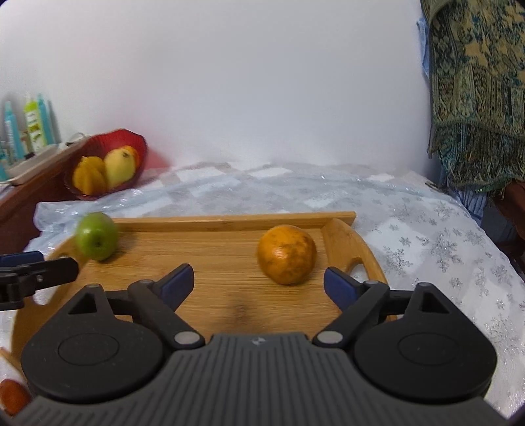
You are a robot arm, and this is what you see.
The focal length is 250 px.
From this photo, how wide is the orange seen at (287, 252)?
Answer: Maybe 2.0 in.
What distance is the red bowl seen at (97, 145) from the camera at?
Answer: Close to 20.8 in.
which one closer to camera, the orange seen at (287, 252) or the green apple seen at (97, 232)?
Answer: I'd say the orange.
